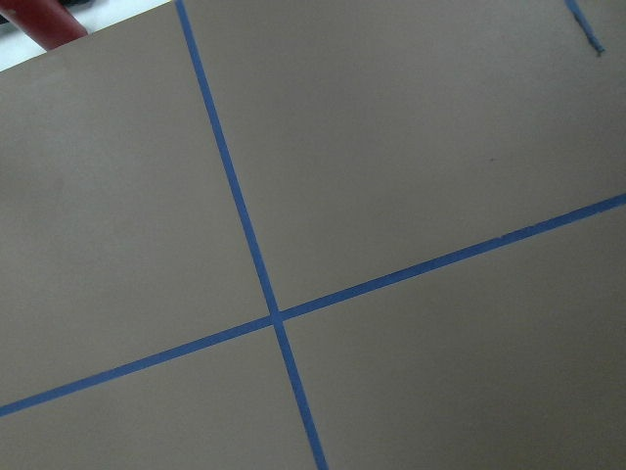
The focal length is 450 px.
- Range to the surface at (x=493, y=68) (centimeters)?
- Approx. 44.1 centimeters
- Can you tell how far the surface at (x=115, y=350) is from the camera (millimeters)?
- Approx. 445 millimeters
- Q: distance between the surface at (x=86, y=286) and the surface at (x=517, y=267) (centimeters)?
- Approx. 41.7 centimeters
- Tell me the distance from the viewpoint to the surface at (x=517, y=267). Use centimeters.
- Approx. 40.8 centimeters
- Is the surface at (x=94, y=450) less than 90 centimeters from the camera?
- Yes
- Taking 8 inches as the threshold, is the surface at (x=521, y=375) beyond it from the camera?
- Yes
